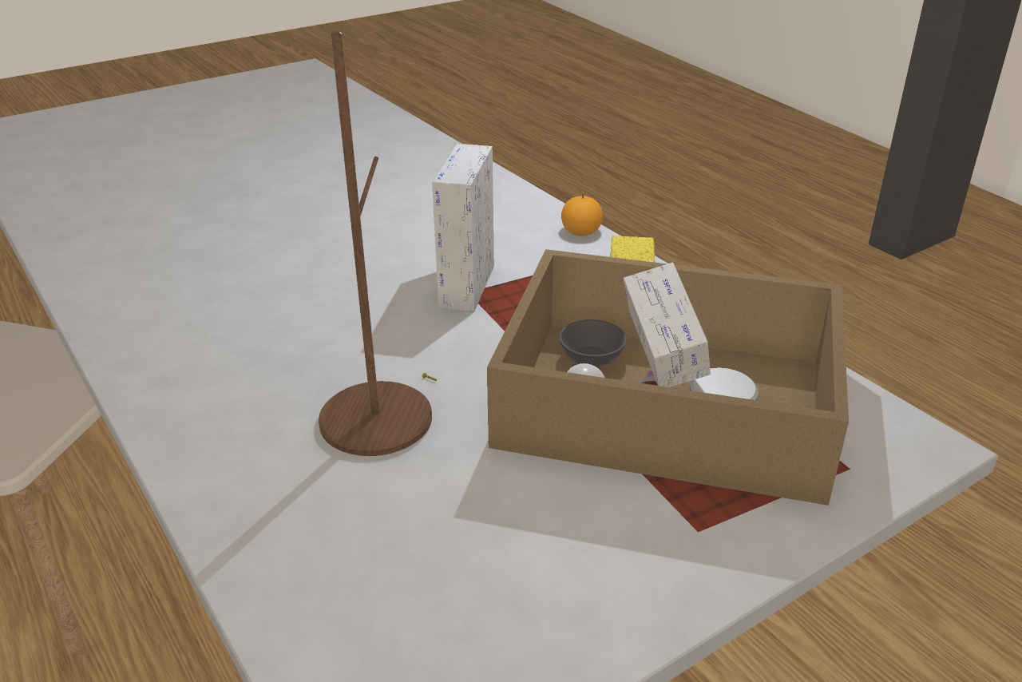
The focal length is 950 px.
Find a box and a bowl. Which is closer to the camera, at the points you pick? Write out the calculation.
Box: at (667, 326), depth ~ 114.0 cm
Bowl: at (592, 342), depth ~ 134.0 cm
Compare the depths: 114.0 < 134.0
Closer to the camera: box
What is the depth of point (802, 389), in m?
1.258
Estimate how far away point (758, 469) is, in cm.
107.6
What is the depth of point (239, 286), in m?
1.496
